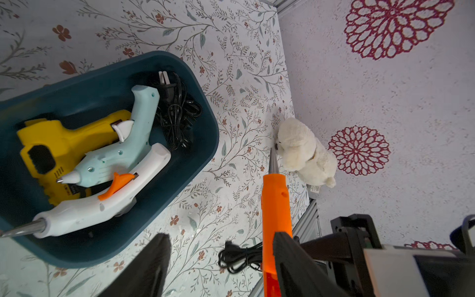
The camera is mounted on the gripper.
> How long is the plush toy from one end to the other?
23.9 centimetres
> Could you tell me the width of the plush toy?
12.7 centimetres
> distance from camera to the plush toy?
45.5 centimetres
